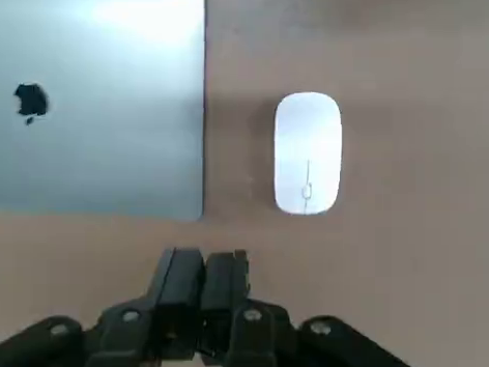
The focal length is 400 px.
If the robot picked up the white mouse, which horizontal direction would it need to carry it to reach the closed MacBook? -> left
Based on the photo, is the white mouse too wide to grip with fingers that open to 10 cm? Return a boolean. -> false
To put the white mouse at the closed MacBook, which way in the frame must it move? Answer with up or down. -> up
